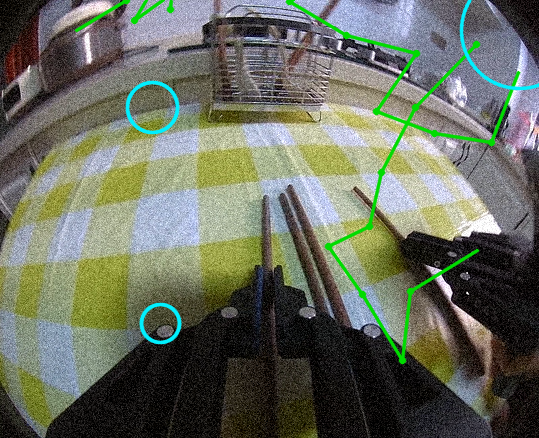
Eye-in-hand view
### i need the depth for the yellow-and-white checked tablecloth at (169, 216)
approx. 0.155 meters

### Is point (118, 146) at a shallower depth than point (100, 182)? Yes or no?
no

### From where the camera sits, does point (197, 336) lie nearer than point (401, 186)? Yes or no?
yes

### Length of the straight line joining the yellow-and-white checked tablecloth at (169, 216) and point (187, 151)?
approx. 0.092 meters

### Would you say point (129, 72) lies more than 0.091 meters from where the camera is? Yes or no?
yes

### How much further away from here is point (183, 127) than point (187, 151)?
approx. 0.034 meters

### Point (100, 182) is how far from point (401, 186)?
approx. 0.352 meters

